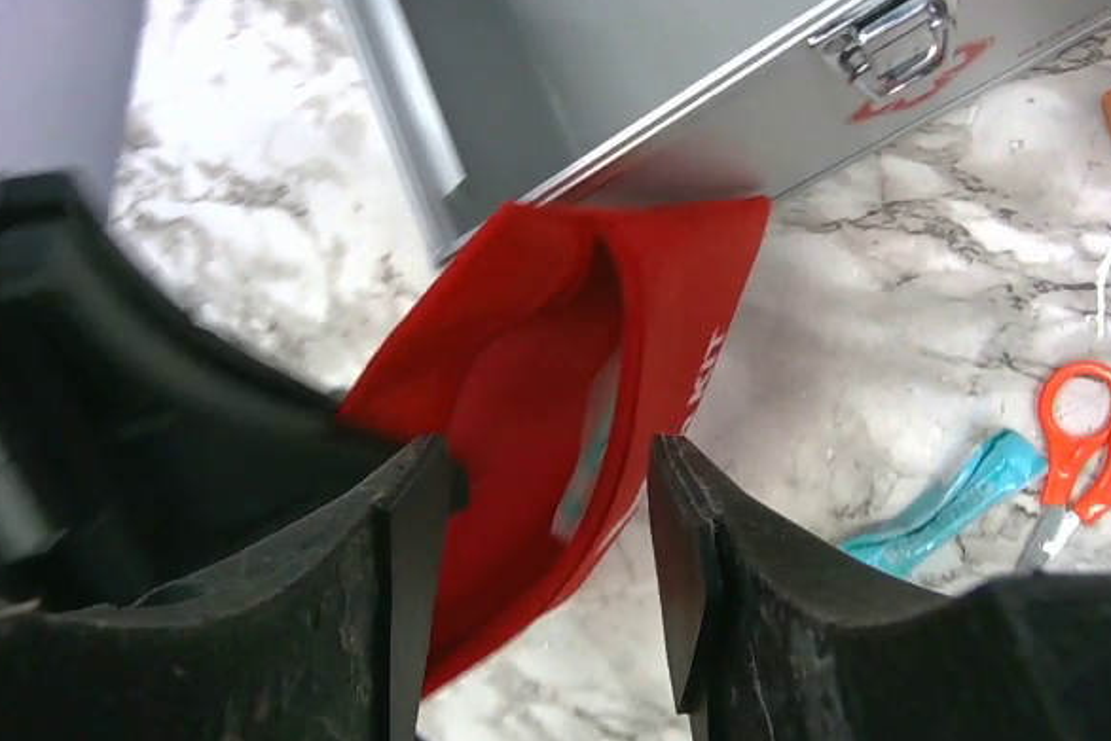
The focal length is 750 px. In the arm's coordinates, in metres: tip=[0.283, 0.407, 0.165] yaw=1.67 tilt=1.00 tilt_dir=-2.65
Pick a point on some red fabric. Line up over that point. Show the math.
Red fabric: at (495, 357)
Where the gripper would land: (620, 433)
Error right in the image ≈ -0.037 m
Error up in the image ≈ 0.019 m
Image right, in the arm's axes = (cos(yaw), sin(yaw)) = (cos(1.67), sin(1.67)) = (-0.099, 0.995)
Image up, in the arm's axes = (-sin(yaw), cos(yaw)) = (-0.995, -0.099)
Move = error right × image right + error up × image up = -0.037 × (-0.099, 0.995) + 0.019 × (-0.995, -0.099) = (-0.015, -0.039) m
Goal = tip + move = (0.283, 0.407) + (-0.015, -0.039) = (0.268, 0.368) m
Distance to move = √((-0.015)² + (-0.039)²) = 0.042 m
Lined up before moving (within 0.02 m)? 0.042 ≥ 0.02, so no
